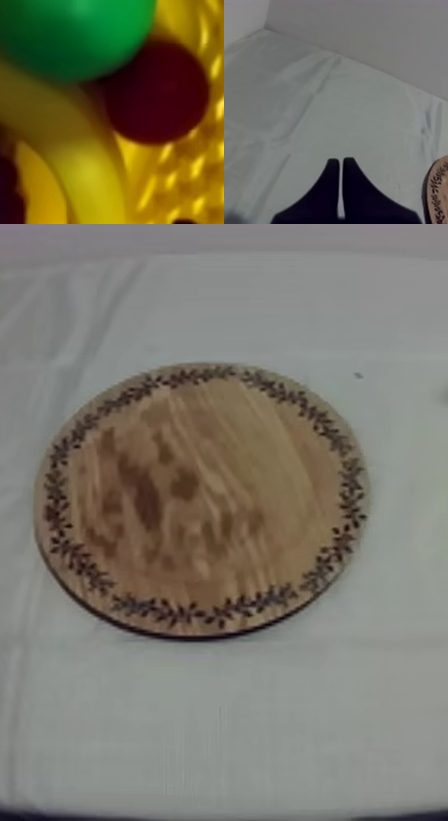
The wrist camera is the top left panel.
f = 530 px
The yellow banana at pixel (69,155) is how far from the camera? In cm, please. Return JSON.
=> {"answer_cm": 21.6}
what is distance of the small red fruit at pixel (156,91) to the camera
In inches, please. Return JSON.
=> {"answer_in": 8.2}
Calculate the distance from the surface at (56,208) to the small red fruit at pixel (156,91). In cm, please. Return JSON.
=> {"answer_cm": 7.5}
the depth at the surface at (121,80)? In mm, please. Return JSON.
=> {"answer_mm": 212}
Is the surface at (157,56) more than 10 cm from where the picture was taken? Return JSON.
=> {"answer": true}
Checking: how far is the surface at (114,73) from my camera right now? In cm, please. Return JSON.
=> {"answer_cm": 21.3}
